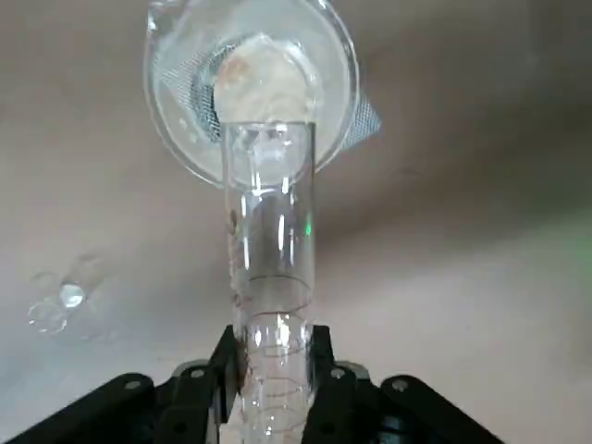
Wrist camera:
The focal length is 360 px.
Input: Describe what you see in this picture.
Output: A black gripper holds a clear, ringed cylinder over a pale surface, with a round clear dish holding something whitish just beyond it.
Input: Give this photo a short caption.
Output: Gripper holding a clear graduated cylinder
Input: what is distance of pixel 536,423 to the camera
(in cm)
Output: 55.6 cm
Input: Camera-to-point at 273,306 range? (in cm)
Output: 12.7 cm
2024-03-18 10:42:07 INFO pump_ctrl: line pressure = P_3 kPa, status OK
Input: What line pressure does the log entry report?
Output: The log entry reports a line pressure of P_3 kPa.
